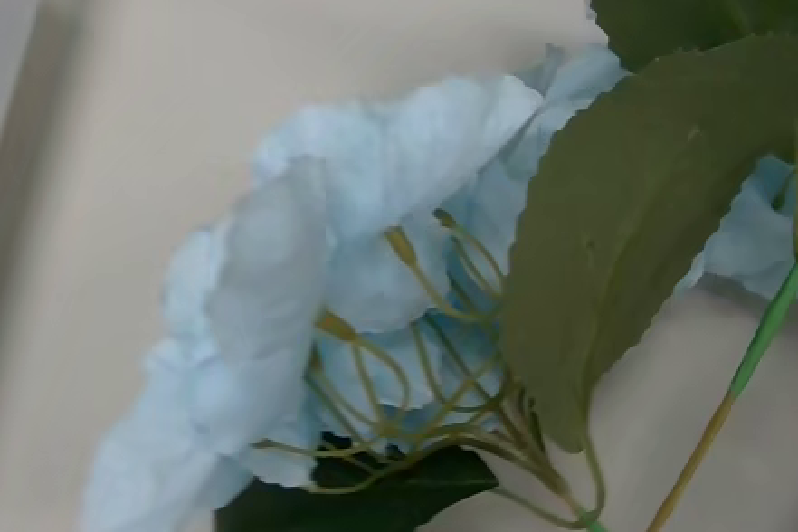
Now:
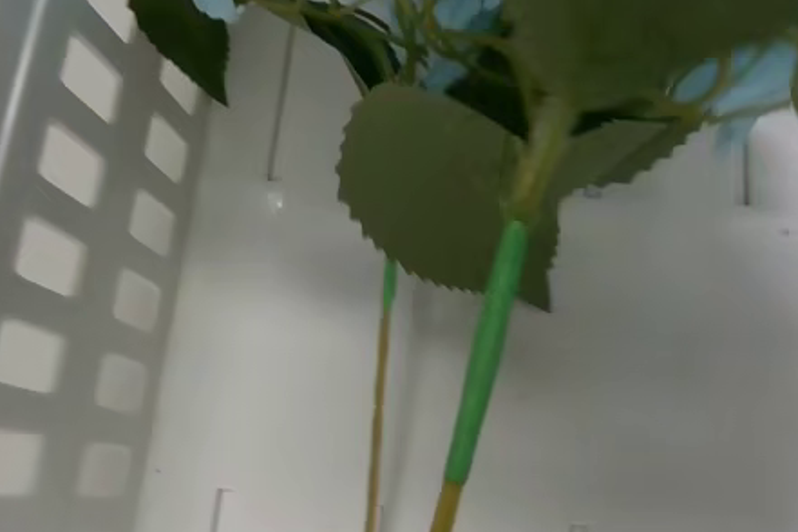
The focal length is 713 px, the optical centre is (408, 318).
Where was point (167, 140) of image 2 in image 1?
out of view
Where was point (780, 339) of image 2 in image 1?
out of view
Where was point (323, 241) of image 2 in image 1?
out of view
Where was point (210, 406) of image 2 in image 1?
out of view
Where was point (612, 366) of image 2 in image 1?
out of view
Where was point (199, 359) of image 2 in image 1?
out of view
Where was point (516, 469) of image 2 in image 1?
out of view
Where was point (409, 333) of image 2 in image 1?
out of view
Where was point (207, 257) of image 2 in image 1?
out of view
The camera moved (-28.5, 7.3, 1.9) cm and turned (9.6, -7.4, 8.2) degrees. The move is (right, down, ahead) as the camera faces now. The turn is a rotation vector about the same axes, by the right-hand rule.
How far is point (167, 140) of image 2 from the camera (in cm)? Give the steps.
Match in image 1: out of view, so can't triangulate
Depth ≈ 22.4 cm
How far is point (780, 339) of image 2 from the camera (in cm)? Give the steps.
Match in image 1: out of view, so can't triangulate
Depth ≈ 21.5 cm
